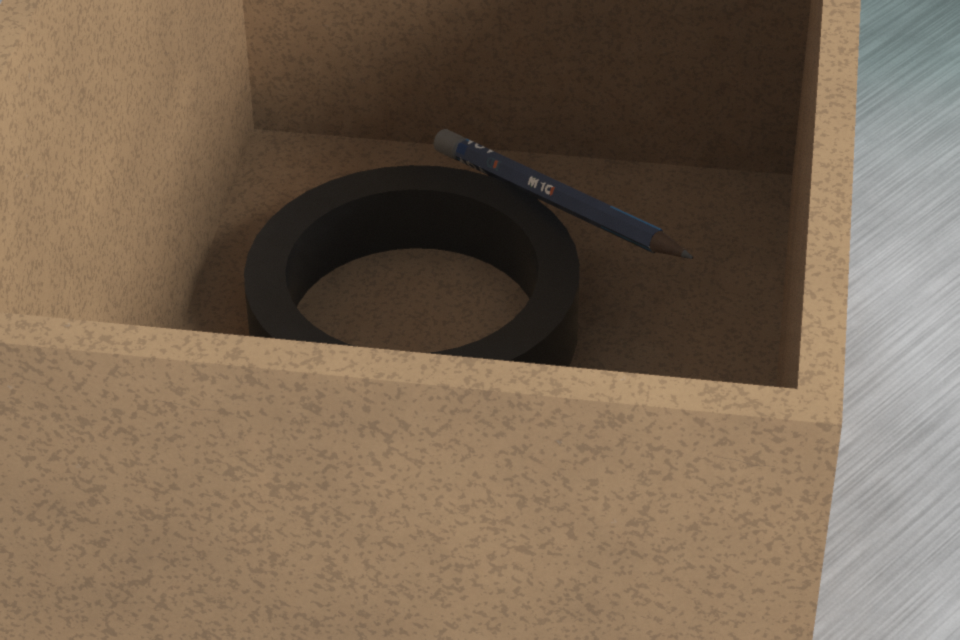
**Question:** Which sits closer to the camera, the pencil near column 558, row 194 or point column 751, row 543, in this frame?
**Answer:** Point column 751, row 543, by the look of it.

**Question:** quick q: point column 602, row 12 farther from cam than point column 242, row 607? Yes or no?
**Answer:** Yes

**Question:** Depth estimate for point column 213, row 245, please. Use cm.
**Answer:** Approximately 73.0 centimetres.

